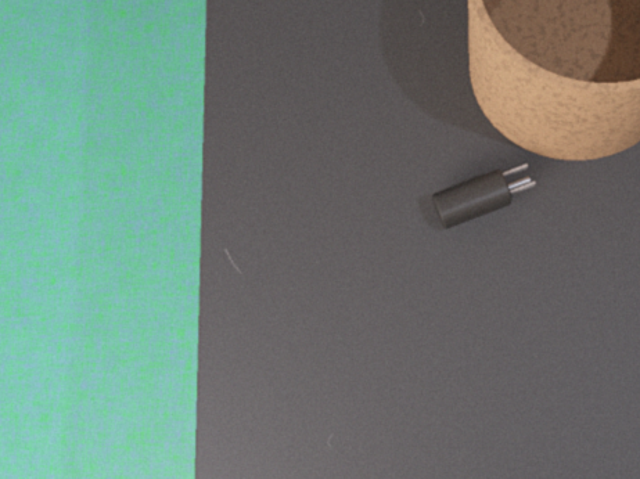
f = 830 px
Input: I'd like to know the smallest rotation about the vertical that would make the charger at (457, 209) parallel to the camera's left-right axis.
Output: Around 19°
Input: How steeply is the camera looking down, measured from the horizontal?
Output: Around 75°
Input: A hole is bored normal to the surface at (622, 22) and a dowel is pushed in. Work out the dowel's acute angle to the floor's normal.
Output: Around 0°
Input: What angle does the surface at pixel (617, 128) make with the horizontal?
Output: Around 89°
